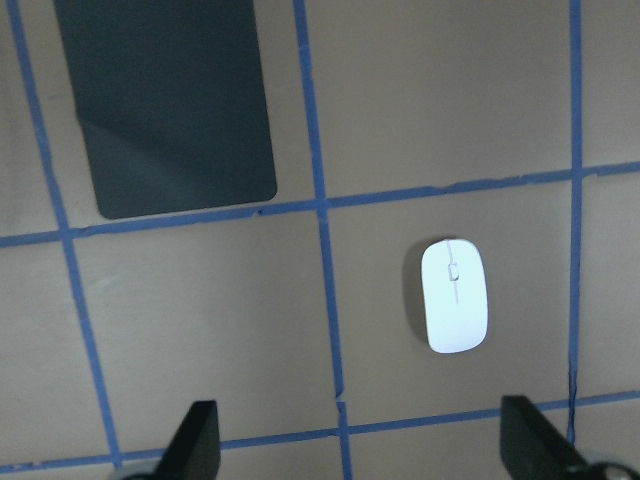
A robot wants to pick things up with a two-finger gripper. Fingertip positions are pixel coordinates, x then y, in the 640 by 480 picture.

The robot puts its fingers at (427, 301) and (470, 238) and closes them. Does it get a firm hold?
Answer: No

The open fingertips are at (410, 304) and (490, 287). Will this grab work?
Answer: Yes

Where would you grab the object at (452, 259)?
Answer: [[409, 300], [490, 288]]

